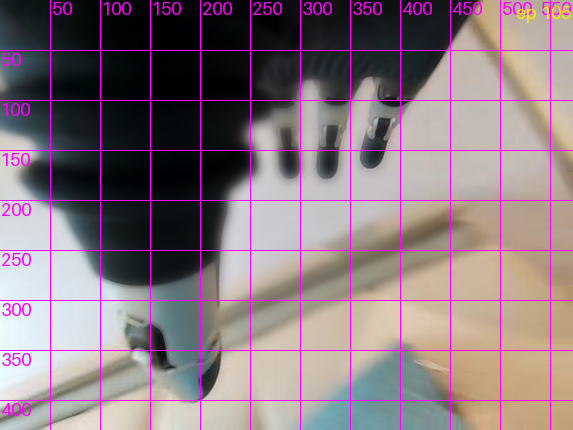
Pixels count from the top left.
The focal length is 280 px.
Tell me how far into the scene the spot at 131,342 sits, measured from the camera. 2.4 inches, roughly.
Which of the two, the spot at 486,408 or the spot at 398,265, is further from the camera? I'd go with the spot at 398,265.
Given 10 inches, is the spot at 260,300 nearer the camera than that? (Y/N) N
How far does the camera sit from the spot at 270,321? Around 16.1 inches.
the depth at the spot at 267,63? Roughly 2.4 inches.
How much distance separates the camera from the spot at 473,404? Roughly 10.0 inches.
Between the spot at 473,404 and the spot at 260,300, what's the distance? That's roughly 10.8 inches.
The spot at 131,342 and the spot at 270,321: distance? They're about 14.4 inches apart.
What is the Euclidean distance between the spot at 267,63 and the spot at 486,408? Roughly 13.1 inches.
